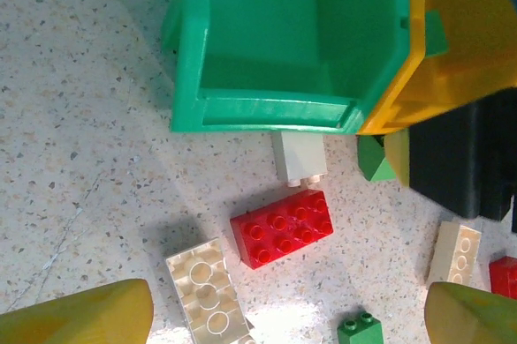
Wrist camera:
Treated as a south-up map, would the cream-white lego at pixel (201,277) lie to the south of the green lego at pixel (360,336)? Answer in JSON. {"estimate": "yes"}
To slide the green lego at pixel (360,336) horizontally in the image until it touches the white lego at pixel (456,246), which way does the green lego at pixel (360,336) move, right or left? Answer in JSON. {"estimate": "right"}
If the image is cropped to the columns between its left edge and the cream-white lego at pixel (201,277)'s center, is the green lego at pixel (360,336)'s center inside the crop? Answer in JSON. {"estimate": "no"}
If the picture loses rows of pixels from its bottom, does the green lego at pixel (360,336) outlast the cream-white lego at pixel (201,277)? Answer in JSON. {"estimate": "no"}
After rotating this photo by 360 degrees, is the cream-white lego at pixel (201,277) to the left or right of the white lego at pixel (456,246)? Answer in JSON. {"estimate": "left"}
